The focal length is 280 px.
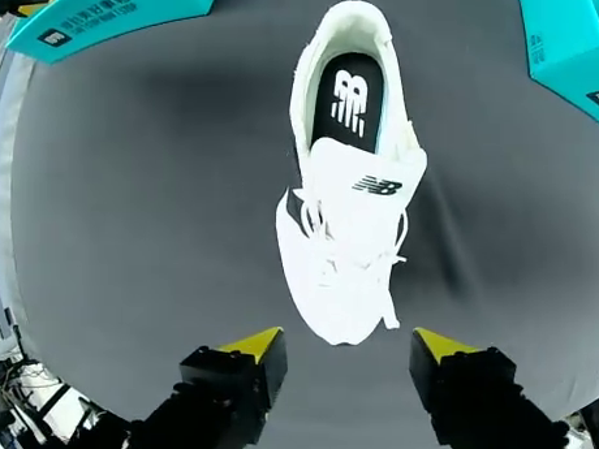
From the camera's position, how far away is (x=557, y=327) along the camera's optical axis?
0.267 metres

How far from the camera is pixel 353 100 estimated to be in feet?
0.704

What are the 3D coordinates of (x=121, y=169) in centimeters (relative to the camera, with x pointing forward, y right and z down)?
(28.6, -22.6, -6.7)

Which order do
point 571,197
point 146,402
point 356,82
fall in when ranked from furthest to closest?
point 146,402 → point 571,197 → point 356,82

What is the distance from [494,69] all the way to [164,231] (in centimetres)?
43.7

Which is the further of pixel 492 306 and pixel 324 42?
pixel 492 306

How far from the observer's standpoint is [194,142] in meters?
0.274

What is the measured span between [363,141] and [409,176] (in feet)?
0.238

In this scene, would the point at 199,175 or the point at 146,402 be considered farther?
the point at 146,402

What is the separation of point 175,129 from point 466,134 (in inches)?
12.73

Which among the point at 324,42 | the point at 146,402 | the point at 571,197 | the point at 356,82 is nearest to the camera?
the point at 324,42

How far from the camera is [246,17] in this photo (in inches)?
9.78

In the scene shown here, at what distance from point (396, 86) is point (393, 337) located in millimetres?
264

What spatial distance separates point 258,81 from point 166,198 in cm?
16.1

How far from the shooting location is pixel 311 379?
302 millimetres

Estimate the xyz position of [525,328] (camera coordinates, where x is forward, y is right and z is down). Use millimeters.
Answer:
(272, 317, 153)

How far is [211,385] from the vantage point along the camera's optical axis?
0.220ft

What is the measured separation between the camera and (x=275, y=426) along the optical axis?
0.320 m

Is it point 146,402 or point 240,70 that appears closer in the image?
point 240,70

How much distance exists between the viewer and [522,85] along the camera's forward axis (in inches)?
8.98

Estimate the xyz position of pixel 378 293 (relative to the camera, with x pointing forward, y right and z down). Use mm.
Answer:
(185, 55, 49)

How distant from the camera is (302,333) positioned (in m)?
0.293

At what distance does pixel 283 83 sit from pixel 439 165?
185 mm
